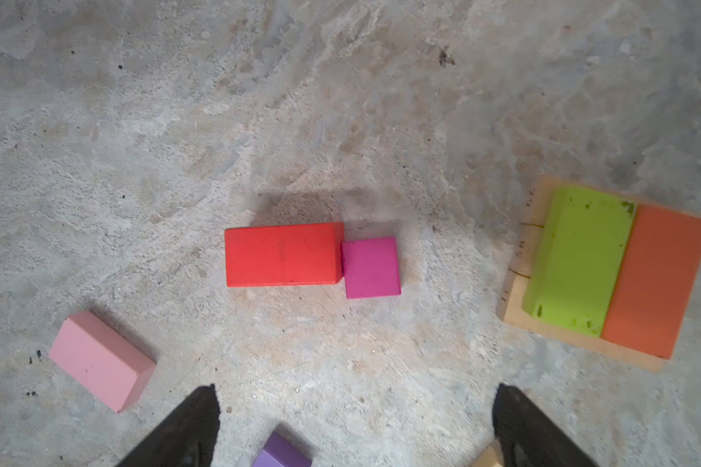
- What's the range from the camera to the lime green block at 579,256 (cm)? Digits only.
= 15.0
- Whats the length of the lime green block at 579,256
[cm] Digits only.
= 5.9
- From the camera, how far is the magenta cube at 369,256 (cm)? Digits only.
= 18.0
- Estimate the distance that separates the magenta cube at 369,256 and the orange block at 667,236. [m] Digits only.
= 0.134
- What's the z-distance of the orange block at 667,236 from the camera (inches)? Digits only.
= 5.7
